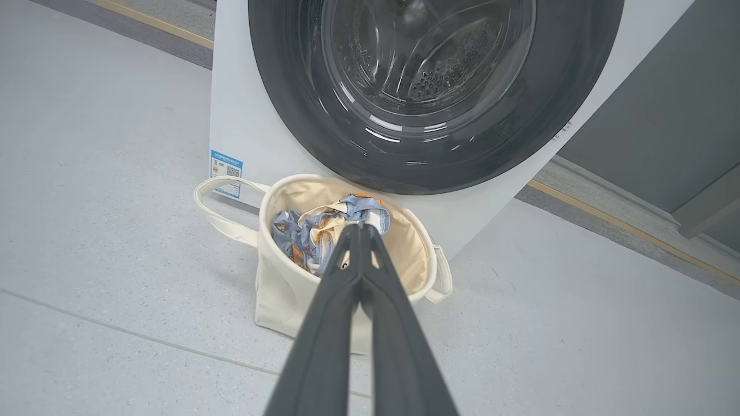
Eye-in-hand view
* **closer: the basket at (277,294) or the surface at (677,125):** basket at (277,294)
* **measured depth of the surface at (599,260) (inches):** 44.9
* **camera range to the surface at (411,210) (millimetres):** 611
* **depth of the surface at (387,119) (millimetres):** 496
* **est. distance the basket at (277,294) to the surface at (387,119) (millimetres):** 346
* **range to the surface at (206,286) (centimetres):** 53.4
